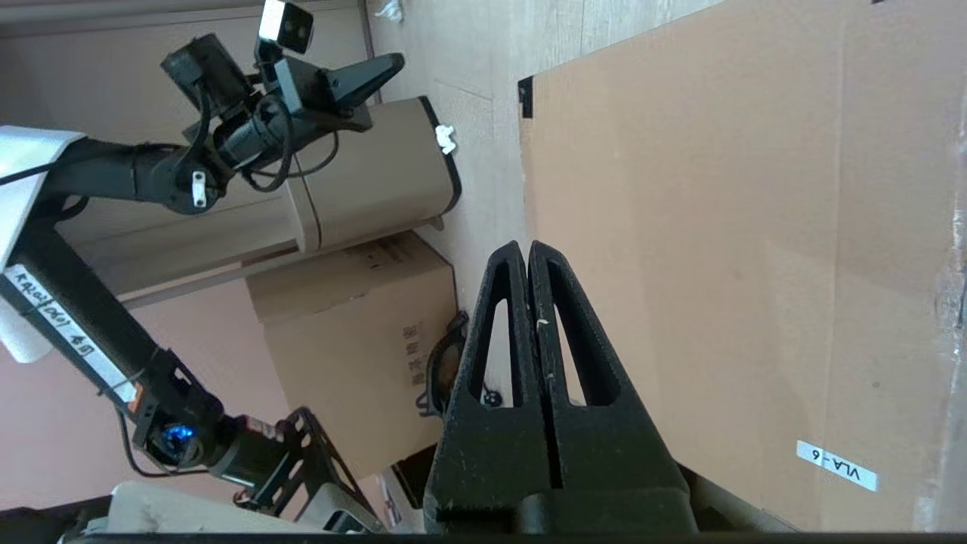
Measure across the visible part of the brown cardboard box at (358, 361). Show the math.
True size ≈ 36.2 cm
Endpoints: (281, 383), (438, 339)
Apparent size = √((438 - 281)² + (383 - 339)²) = 163 px
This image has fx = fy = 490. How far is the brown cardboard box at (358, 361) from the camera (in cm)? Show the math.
Depth = focal length · true size / apparent size = 490 · 36.2 / 163 = 108.8 cm
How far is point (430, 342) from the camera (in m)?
1.185
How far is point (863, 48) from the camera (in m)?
0.213
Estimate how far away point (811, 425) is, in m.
0.266
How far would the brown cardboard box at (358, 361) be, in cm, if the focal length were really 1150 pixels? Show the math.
Depth = focal length · true size / apparent size = 1150 · 36.2 / 163 = 255.4 cm
